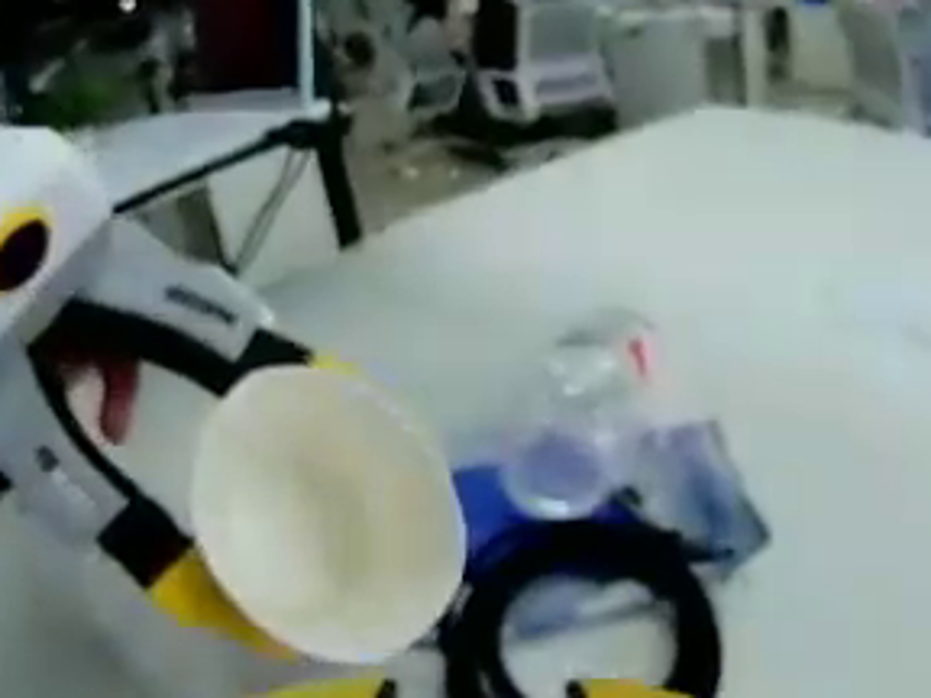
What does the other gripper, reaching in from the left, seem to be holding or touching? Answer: It seems to be holding a round white cup or bowl.
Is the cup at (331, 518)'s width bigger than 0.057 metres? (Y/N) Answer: Y
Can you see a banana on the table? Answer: No, there isn't one
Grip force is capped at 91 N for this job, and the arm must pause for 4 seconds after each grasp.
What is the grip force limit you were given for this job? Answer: The grip force limit is 91 N.
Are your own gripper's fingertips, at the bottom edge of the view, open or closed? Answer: Open, tips apart
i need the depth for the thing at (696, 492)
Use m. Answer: 0.284 metres
